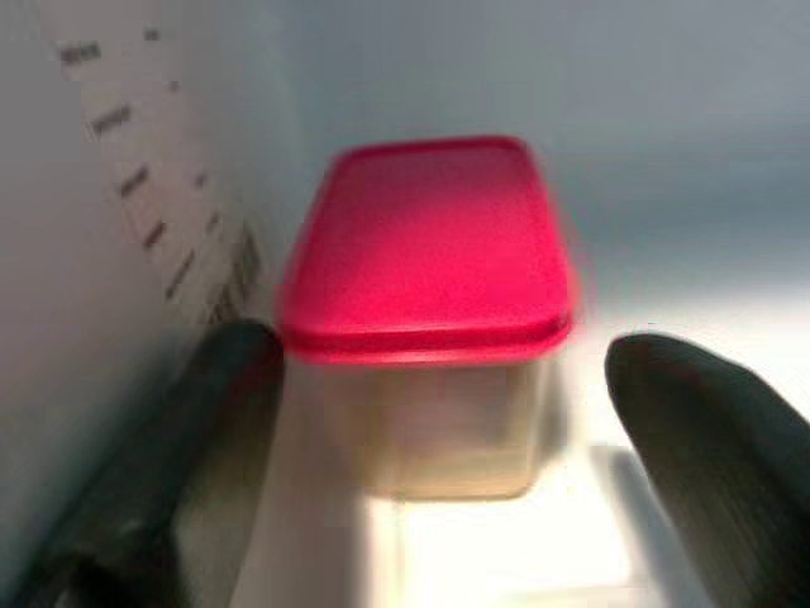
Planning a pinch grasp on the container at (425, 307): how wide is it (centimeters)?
Around 5.1 cm across.
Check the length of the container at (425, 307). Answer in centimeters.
Probably 8.9 cm.
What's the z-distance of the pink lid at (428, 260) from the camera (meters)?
The camera is 0.098 m from the pink lid at (428, 260).
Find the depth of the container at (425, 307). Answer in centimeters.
It's 8.9 cm away.
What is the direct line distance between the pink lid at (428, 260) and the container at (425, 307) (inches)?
About 0.5 in.
